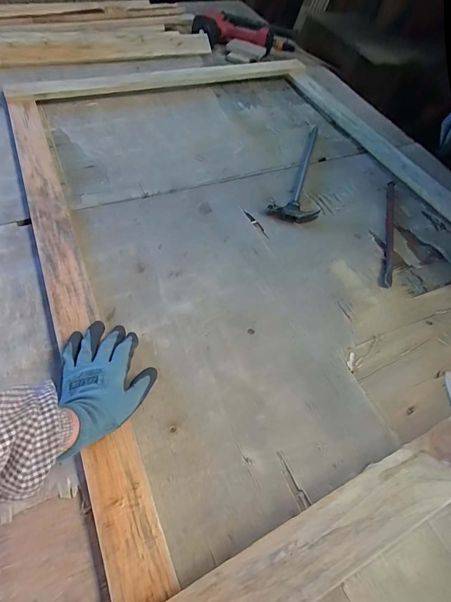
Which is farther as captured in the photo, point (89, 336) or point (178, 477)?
point (89, 336)

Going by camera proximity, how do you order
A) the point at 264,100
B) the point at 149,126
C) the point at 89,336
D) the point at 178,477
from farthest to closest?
the point at 264,100 > the point at 149,126 > the point at 89,336 > the point at 178,477

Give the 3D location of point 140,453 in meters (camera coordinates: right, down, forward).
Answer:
(-0.101, 0.182, 0.388)

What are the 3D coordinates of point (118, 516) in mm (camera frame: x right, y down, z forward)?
(-113, 226, 341)

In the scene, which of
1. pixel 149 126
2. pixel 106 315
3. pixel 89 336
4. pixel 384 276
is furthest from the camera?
pixel 149 126

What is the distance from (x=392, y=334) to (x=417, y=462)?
0.217m

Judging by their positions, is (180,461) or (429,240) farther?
(429,240)

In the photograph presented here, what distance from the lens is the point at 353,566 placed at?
303 mm

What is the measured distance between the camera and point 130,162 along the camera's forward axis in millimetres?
705

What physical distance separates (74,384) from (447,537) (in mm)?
467

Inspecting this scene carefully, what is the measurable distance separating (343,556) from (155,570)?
0.183 meters

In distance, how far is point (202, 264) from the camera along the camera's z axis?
0.560m

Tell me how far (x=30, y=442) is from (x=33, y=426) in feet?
0.040

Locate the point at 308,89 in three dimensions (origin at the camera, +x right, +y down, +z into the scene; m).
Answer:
(0.249, -0.635, 0.977)

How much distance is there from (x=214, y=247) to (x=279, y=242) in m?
0.127

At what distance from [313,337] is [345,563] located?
0.898 ft

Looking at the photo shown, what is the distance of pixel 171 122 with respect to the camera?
819 millimetres

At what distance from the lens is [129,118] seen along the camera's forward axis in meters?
0.816

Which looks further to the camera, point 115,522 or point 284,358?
point 284,358

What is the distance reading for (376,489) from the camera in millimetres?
342

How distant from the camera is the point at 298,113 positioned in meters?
0.916

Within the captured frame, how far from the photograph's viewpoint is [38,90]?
0.766 m

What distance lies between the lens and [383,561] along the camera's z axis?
1.164 feet
